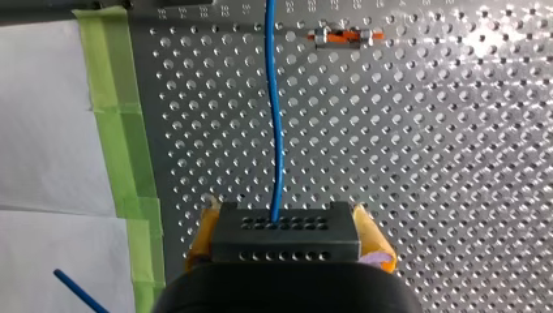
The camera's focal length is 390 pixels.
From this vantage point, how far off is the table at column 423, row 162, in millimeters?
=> 392 mm
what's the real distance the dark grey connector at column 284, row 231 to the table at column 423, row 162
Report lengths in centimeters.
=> 31.6 cm
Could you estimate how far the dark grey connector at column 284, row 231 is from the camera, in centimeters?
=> 11.1 cm
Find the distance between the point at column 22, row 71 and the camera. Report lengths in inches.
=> 15.7 in
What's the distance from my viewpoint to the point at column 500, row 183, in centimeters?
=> 39.1 cm
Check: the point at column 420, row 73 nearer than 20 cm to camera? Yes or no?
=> no
